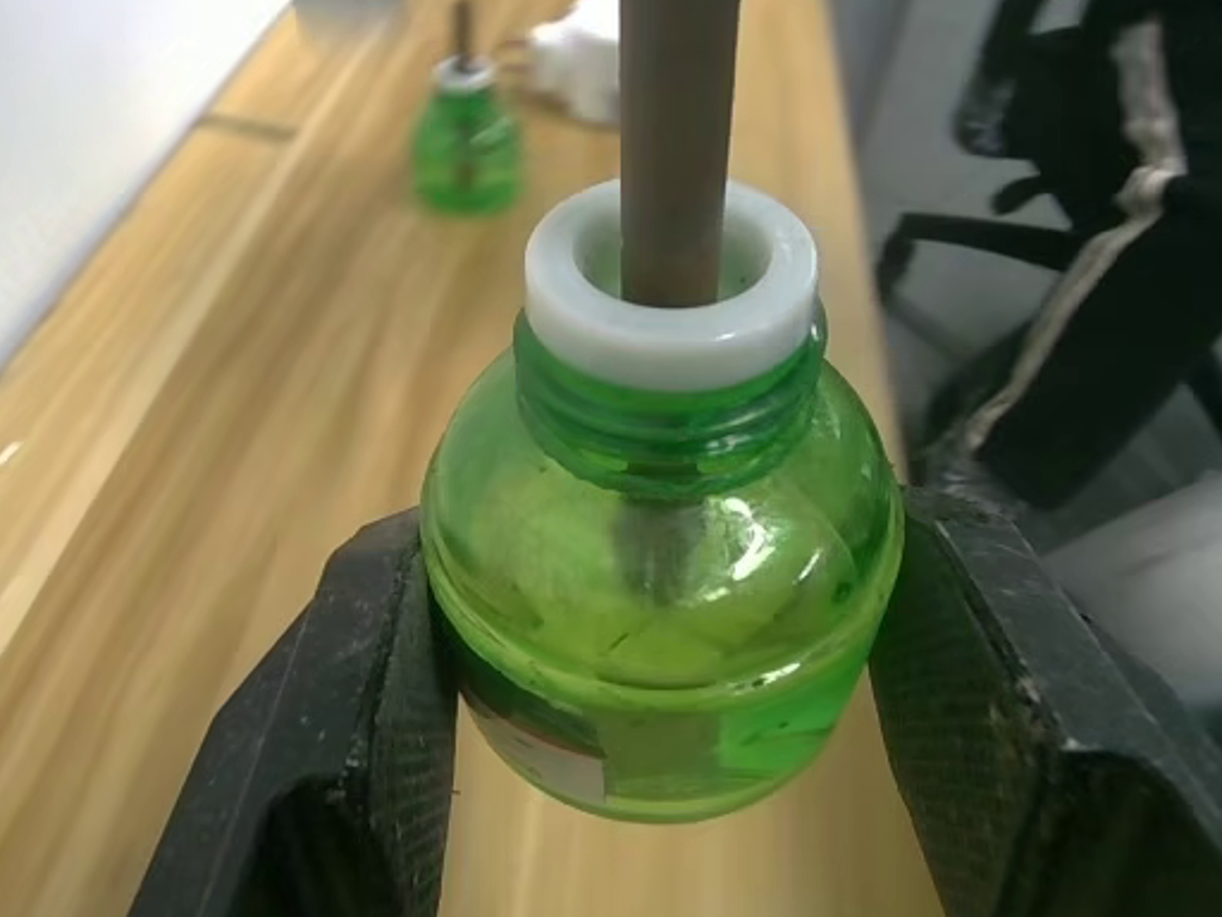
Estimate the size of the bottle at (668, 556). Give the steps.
Real size ≈ 5.3 cm
Edges: (551, 212), (751, 800)
Apparent size = √((751 − 551)² + (800 − 212)²) = 621 px
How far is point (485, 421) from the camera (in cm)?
7.7
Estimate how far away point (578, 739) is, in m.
0.075
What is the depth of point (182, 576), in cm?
25.8
